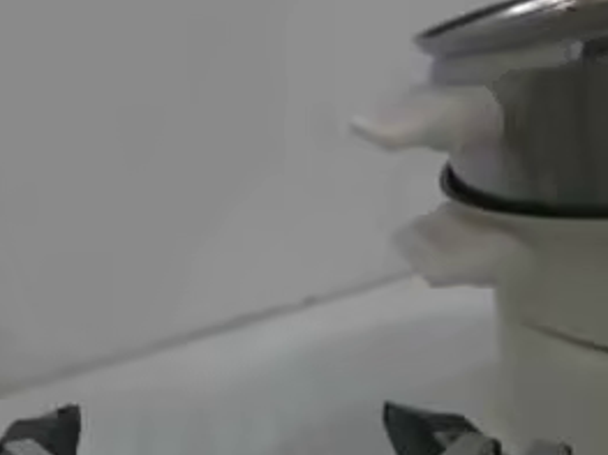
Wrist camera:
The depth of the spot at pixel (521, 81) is 28 cm.
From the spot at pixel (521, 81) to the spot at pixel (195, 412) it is 37 cm.
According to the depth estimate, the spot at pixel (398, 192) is 70 cm from the camera.
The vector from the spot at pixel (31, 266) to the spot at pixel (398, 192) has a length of 35 cm.
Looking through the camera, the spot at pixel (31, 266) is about 69 cm away.
